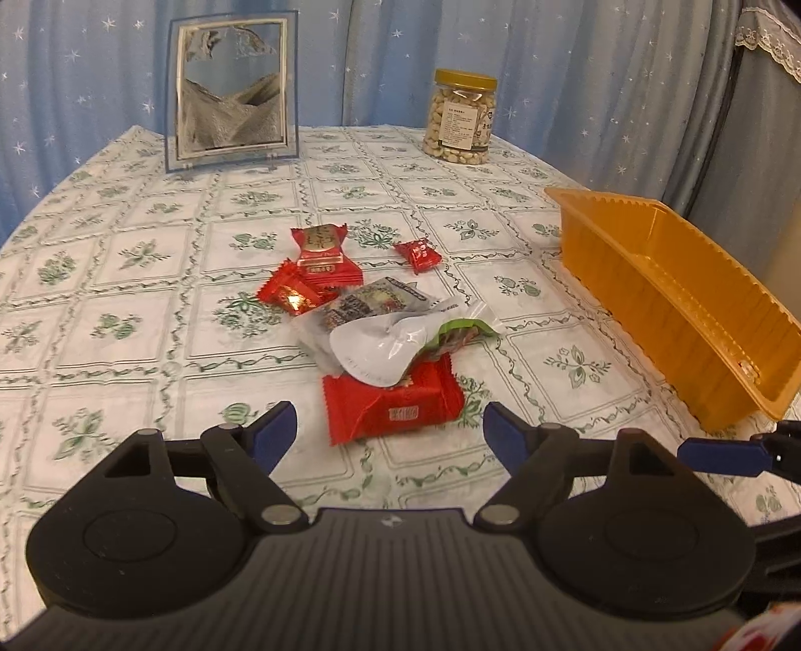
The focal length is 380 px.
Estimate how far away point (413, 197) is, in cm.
38.4
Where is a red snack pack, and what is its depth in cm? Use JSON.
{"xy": [429, 396], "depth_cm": 16.5}
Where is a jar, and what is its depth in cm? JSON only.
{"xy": [463, 100], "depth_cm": 45.5}
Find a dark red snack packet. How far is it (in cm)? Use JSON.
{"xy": [288, 288], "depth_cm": 23.0}
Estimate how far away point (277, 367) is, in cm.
20.0
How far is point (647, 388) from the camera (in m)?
0.214
